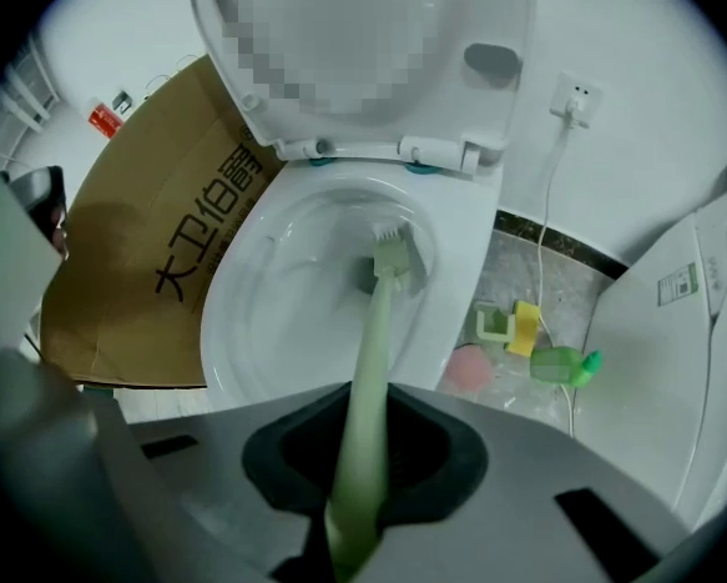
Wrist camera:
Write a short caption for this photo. A gripper holds a pale green brush inside a white toilet bowl, with a large piece of cardboard alongside.
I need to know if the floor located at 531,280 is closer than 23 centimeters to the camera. no
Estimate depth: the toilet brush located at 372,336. 11.6 centimeters
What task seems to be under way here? The toilet bowl seems to be getting scrubbed with a brush.
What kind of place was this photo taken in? It looks like a bathroom with white walls and a grey floor.
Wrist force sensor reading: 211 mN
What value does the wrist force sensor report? 211 mN
